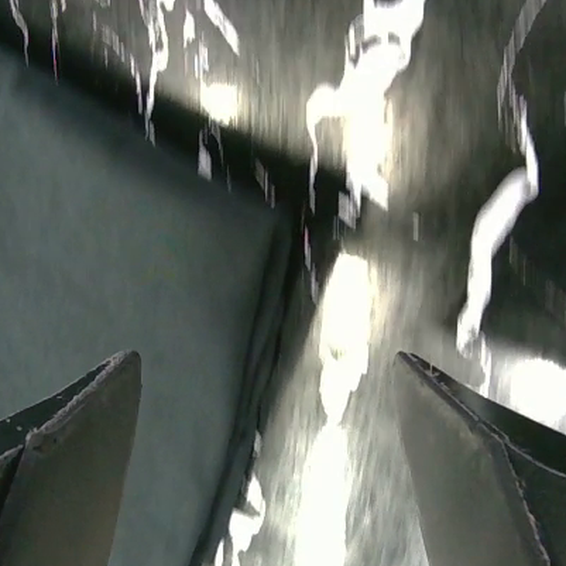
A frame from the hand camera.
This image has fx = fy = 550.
Does the dark fabric @ [31, 243] sit on the left-hand side of the gripper in this picture? True or false?
True
How much farther forward along the approach axis is the dark fabric @ [31, 243] than the fingertips? A rough figure will do.
0.08 m
